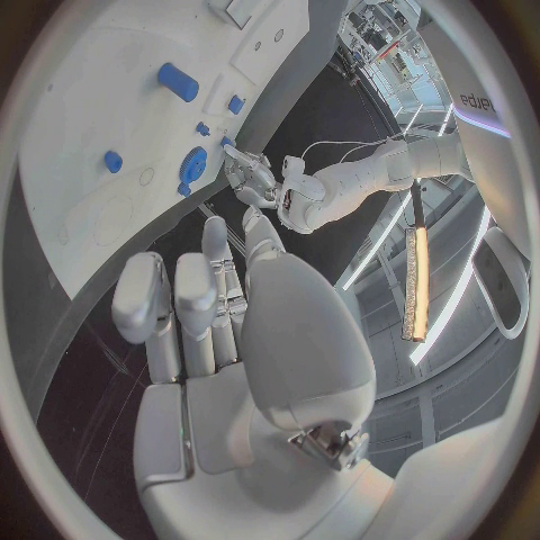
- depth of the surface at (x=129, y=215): 165 mm.
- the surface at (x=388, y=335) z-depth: 2455 mm.
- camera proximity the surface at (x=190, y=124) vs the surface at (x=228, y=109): The surface at (x=190, y=124).
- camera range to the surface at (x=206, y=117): 187 mm.
